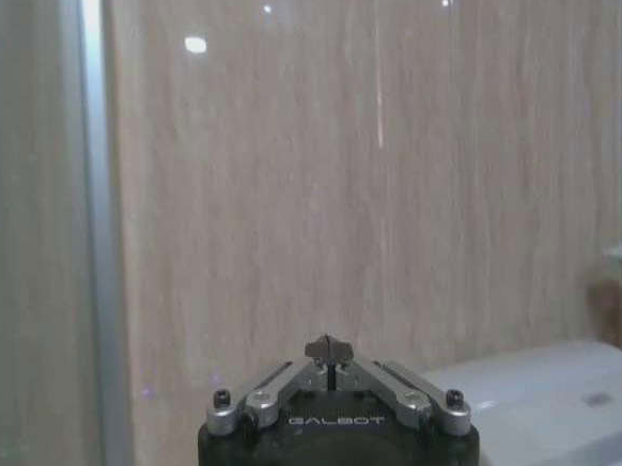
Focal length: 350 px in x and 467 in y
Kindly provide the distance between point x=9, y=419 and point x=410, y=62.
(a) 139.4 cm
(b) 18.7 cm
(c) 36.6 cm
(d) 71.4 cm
d
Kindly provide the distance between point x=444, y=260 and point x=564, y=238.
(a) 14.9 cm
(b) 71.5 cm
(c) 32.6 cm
c
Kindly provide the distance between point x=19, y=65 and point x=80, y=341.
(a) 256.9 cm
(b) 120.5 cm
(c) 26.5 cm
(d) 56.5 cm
c
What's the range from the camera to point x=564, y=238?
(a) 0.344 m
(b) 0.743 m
b
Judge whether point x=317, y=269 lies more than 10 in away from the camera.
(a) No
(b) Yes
b
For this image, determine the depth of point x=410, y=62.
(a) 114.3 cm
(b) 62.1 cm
b
